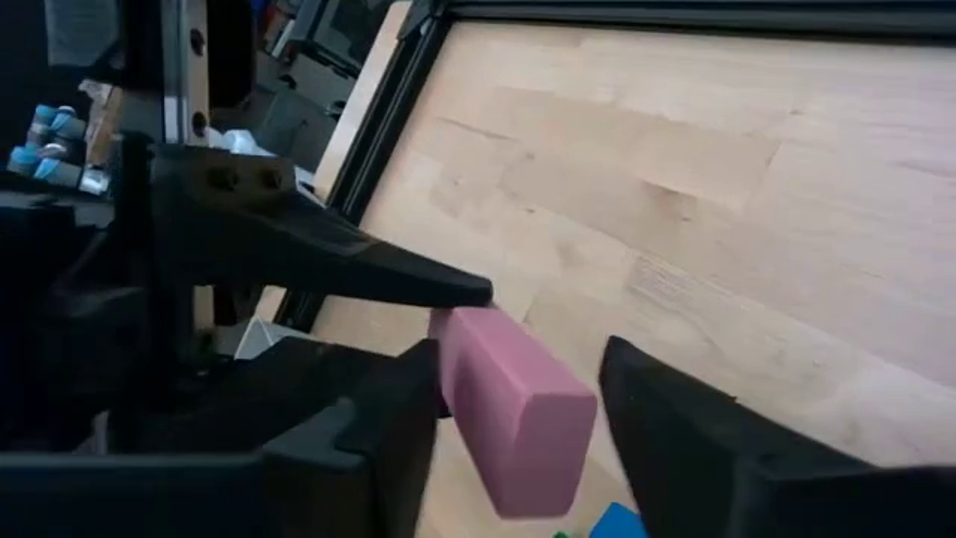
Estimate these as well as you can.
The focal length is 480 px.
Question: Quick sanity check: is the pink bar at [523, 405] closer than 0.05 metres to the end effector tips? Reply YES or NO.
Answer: YES

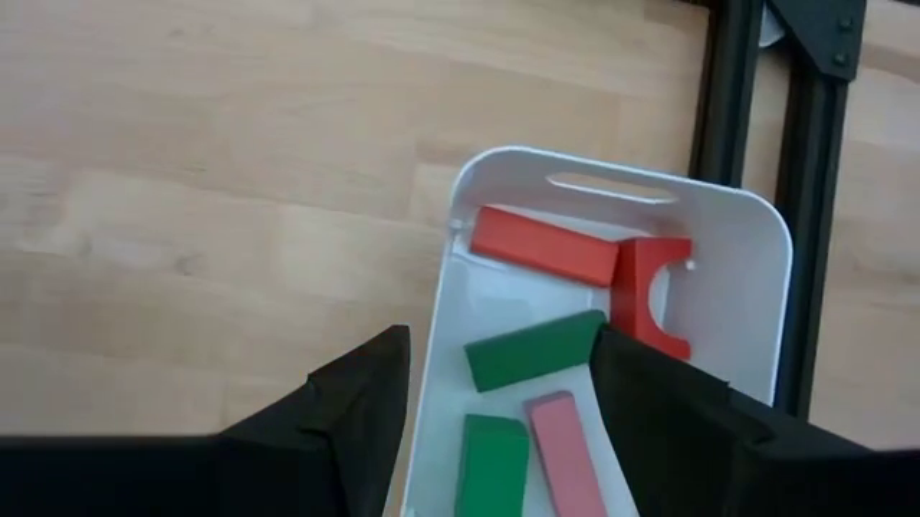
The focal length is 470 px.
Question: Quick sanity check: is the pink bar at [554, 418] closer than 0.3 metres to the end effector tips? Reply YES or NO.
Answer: YES

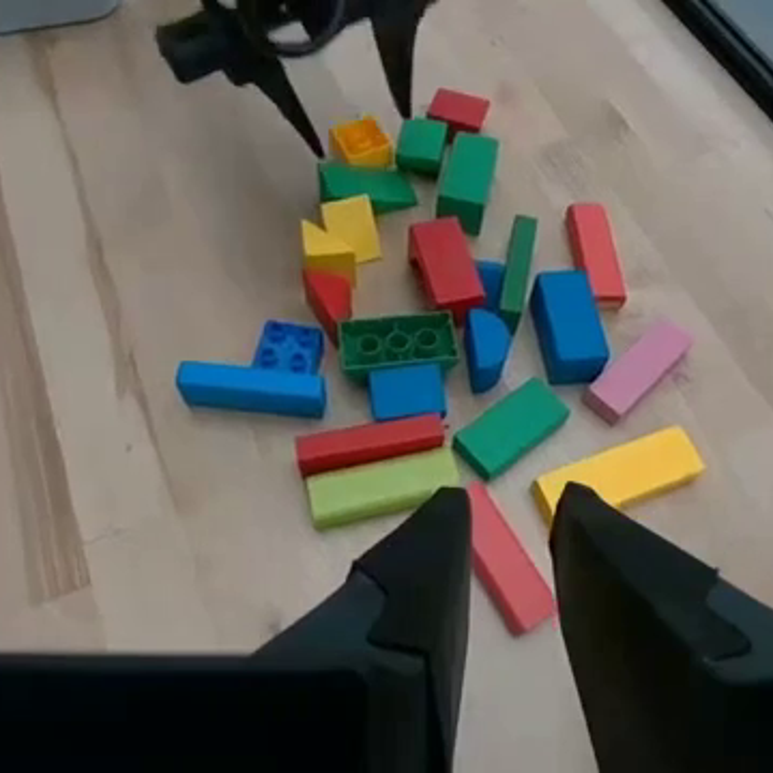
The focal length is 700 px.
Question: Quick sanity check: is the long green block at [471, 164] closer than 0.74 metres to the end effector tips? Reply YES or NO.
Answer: YES

